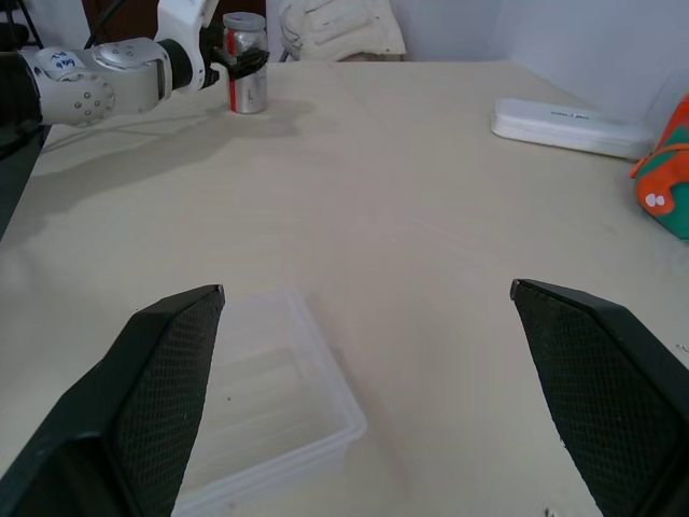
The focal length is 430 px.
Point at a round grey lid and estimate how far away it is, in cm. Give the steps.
Location: (233, 21)
Edges: (223, 21), (265, 21)
Apparent span = 265 - 223 = 42 px
Physical span ≈ 4.8 cm
Distance = focal length · physical span / apparent span = 430 · 4.8 / 42 = 49.1 cm
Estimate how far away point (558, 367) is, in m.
0.083
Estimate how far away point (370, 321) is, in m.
0.296
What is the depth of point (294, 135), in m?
0.509
